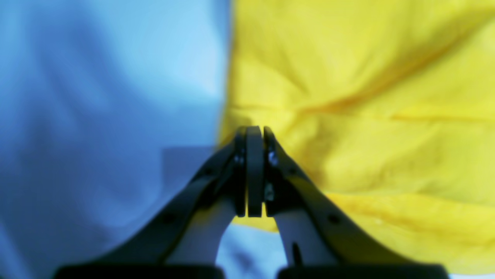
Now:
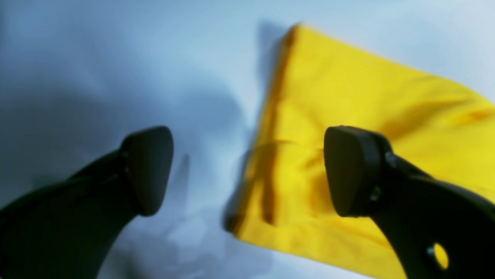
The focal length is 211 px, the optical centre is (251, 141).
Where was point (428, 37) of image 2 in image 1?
out of view
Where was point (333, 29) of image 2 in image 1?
out of view
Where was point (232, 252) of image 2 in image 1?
[225, 230]
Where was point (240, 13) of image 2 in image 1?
out of view
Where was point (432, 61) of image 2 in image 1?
out of view
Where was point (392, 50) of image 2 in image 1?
out of view
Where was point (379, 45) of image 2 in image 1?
out of view
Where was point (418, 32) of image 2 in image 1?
out of view
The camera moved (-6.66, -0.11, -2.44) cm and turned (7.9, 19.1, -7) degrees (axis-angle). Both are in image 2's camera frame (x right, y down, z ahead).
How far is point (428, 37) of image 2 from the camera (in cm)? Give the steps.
Same point in image 1: out of view, so can't triangulate
Estimated depth: about 20.6 cm
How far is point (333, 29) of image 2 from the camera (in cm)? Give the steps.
Same point in image 1: out of view, so can't triangulate
Estimated depth: about 19.6 cm
